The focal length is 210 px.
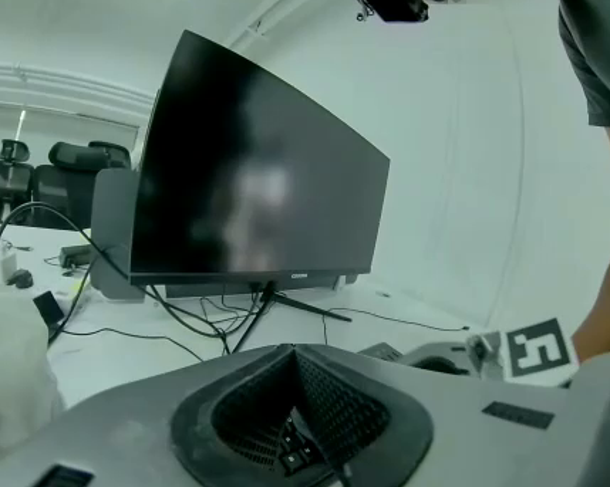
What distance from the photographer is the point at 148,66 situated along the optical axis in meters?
1.810

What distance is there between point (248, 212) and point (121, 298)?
0.989ft

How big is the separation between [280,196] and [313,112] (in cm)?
19.0

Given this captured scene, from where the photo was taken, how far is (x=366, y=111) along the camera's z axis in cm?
115.0

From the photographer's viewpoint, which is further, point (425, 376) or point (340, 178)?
point (340, 178)

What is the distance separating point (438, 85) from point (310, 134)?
992 mm

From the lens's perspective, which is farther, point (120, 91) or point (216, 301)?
point (120, 91)

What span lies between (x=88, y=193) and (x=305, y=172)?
141.4 cm

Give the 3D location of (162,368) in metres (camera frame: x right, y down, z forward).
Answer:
(-0.191, 0.173, 0.233)

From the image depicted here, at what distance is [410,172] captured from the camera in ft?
3.146

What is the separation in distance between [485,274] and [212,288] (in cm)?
95.0

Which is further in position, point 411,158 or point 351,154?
point 411,158

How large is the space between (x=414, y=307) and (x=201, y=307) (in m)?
0.737

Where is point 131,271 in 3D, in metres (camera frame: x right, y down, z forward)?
(-0.228, 0.039, 0.232)

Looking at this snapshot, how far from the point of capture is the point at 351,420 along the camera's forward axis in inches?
2.58

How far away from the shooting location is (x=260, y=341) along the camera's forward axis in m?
0.363

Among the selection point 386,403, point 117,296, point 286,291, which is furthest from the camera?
point 286,291

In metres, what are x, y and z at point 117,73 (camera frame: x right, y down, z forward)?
(-2.217, -2.077, 1.595)

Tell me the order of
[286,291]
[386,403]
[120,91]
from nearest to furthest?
[386,403] → [286,291] → [120,91]

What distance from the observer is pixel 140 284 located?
0.241m

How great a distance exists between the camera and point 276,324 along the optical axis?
1.422 feet

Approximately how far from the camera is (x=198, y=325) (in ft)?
1.152

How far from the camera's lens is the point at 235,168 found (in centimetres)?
30.8
